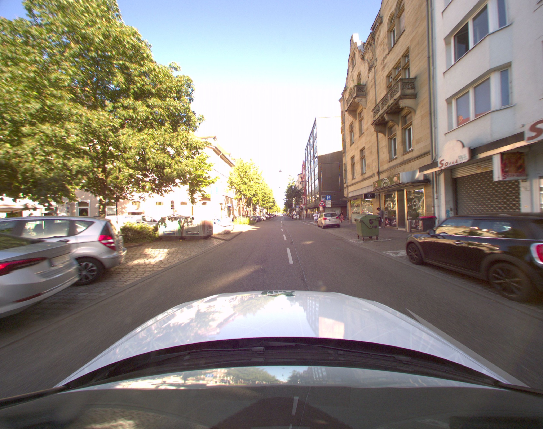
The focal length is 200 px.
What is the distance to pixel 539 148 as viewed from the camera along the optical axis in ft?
21.2

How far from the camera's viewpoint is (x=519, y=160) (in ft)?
22.4

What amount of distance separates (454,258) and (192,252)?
333 inches

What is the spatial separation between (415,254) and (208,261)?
6375 millimetres

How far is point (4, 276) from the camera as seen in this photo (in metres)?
2.52

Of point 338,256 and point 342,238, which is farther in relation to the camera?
point 342,238

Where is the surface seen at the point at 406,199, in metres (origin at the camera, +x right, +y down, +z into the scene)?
(8.68, -0.87, 13.43)

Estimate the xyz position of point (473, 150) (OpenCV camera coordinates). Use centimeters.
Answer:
(740, -230, 758)

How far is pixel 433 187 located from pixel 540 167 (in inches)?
173

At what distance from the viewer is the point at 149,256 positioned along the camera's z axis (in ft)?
25.4

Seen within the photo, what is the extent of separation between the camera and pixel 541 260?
3.09m

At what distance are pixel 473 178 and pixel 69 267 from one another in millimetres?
15252

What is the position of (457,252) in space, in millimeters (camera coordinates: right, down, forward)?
(3972, 848, 4439)

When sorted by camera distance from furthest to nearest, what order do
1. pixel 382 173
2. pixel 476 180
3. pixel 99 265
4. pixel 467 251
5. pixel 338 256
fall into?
1. pixel 382 173
2. pixel 476 180
3. pixel 338 256
4. pixel 99 265
5. pixel 467 251

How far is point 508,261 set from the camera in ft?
11.2

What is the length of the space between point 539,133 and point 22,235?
1174 cm

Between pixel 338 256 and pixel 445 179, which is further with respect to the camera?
pixel 445 179

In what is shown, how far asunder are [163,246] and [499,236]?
11.6 m

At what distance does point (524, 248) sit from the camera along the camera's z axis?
3319 millimetres

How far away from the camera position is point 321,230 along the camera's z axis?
18.4 m

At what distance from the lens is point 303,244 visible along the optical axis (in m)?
10.1

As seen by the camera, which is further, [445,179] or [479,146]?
[445,179]

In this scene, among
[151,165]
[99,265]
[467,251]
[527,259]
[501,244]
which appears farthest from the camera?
[151,165]
